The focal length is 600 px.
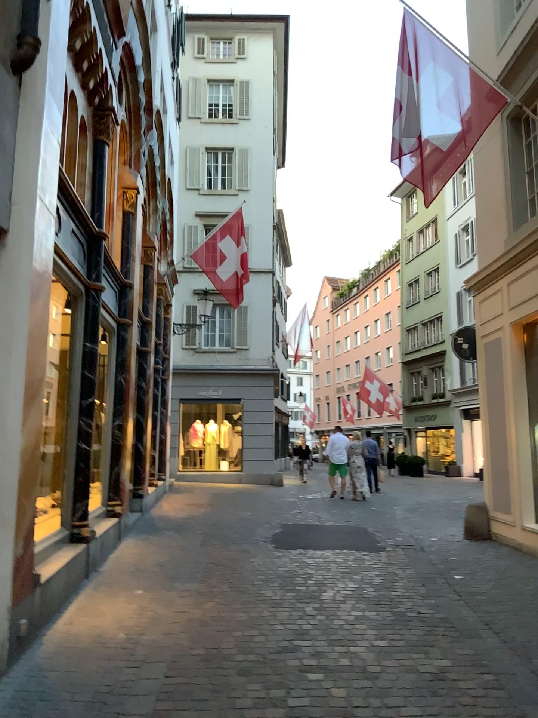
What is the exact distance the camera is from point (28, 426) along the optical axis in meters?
3.64

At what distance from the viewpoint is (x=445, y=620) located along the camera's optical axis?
4398 mm

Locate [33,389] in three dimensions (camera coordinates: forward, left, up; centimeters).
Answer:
(367, 144, -24)

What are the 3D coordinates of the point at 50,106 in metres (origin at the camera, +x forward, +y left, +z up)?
(4.00, 1.46, 1.64)

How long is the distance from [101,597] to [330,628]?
6.28 ft

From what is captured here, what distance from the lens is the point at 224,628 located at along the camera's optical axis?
4.19 metres

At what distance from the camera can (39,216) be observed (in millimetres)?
3623

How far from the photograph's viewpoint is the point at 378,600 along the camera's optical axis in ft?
15.8

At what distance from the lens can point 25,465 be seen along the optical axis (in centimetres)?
365

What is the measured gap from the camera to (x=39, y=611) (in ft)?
14.3

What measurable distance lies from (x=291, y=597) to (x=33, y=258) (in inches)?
129

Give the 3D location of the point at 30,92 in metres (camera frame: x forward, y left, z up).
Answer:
(3.49, 1.38, 1.51)

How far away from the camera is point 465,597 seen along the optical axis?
4953 mm

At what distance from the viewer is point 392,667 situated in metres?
3.56
